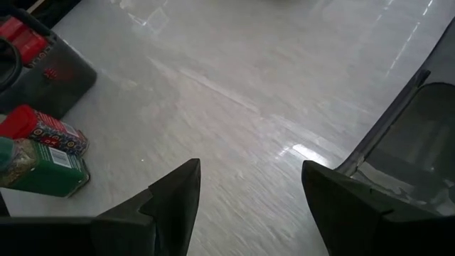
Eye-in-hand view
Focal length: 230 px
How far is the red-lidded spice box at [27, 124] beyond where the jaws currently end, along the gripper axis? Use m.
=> 0.156 m
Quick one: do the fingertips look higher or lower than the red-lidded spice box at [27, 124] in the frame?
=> lower
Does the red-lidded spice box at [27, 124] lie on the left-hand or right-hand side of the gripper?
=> left
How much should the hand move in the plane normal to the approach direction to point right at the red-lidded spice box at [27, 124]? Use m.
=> 0.250 m to the left and 0.034 m down
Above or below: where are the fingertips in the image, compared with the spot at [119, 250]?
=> above
